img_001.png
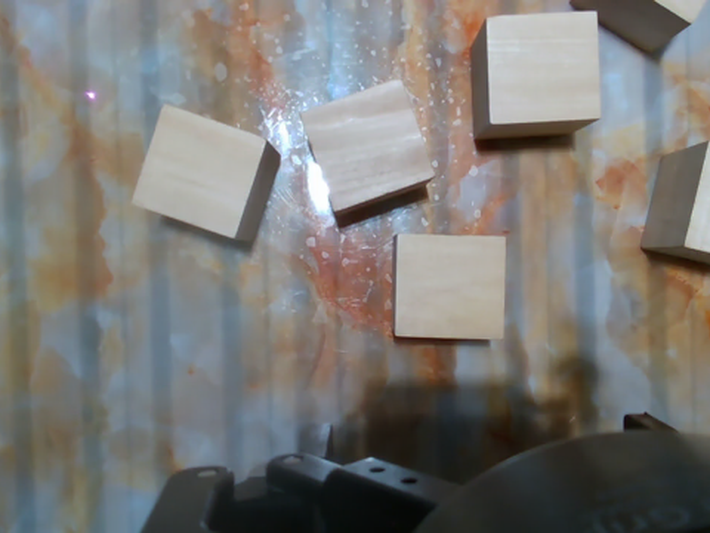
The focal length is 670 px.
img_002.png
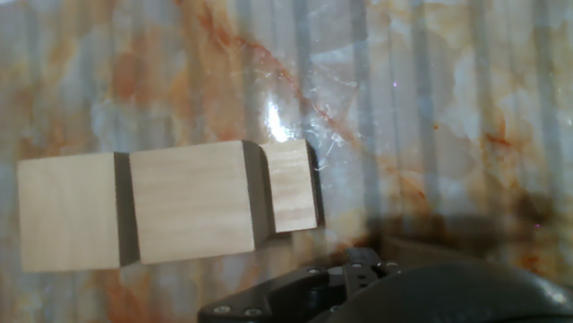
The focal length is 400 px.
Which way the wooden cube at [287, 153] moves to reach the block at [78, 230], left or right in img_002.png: left.
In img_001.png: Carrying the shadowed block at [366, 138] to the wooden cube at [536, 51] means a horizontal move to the right in the frame.
